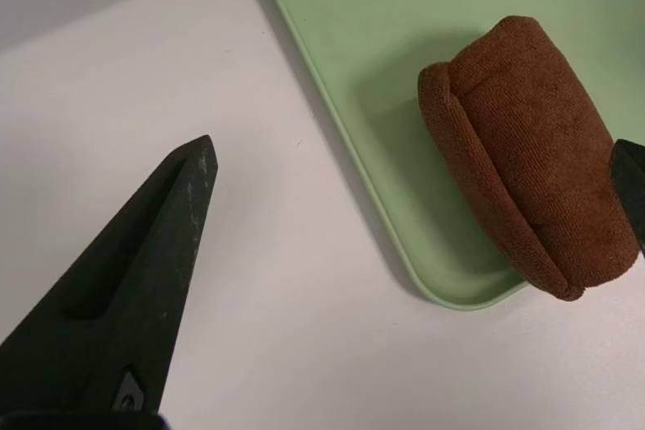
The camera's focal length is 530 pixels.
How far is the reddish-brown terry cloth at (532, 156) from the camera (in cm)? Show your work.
Physical size: about 12.0 cm
Edge pixels: (471, 44), (601, 283)
Size in pixels = sqrt((601 - 471)^2 + (283 - 44)^2) = 272 px
Distance = focal length * physical size / size in pixels = 530 * 12.0 / 272 = 23.4 cm
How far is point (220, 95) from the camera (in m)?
0.277
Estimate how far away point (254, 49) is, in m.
0.282
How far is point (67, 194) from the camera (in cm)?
26.2
